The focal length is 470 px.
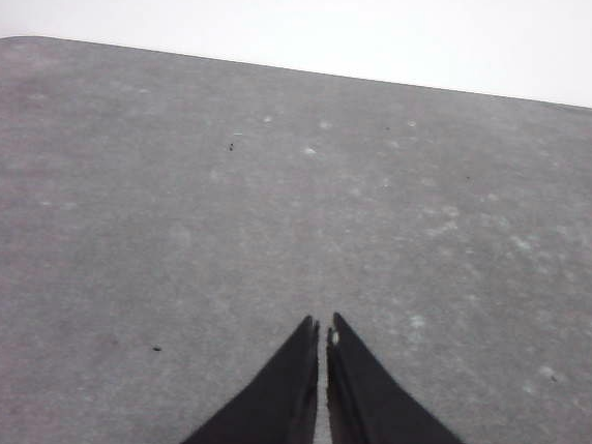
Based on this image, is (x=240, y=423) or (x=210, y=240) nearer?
(x=240, y=423)

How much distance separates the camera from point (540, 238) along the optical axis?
1.268ft

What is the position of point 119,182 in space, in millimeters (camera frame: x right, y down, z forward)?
(-141, -32, 386)

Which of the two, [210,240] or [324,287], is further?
[210,240]

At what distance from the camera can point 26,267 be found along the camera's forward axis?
0.295 metres

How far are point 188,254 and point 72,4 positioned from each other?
513 millimetres

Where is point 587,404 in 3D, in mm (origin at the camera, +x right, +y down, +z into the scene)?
(160, 100, 252)

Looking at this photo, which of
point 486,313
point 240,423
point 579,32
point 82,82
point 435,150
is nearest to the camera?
point 240,423

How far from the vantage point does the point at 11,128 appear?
0.441m

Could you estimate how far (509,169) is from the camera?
496 millimetres

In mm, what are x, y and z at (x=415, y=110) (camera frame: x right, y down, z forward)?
(159, -149, 617)

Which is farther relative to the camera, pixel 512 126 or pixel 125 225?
pixel 512 126

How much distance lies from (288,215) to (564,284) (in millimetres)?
213

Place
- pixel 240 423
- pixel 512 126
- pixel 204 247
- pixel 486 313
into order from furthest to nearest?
pixel 512 126 > pixel 204 247 > pixel 486 313 > pixel 240 423

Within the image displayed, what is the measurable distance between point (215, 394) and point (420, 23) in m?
0.599

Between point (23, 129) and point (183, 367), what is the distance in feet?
1.033

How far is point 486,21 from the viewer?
65.3 cm

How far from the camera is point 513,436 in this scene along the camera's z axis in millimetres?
232

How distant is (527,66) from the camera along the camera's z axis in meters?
0.688

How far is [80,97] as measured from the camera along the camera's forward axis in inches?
20.38

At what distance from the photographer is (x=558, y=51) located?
0.673 metres

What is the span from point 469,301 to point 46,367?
25.0 centimetres

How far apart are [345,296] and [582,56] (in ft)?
2.023
